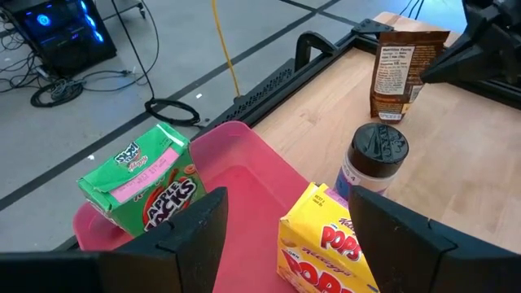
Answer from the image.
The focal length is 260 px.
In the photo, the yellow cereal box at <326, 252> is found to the right of the gripper.
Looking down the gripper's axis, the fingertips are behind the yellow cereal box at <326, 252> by 0.026 m.
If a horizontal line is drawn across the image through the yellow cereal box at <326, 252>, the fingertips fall above it.
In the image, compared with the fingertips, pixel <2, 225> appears lower.
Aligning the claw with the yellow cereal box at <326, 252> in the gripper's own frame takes 0.027 m to the right and 0.052 m down.
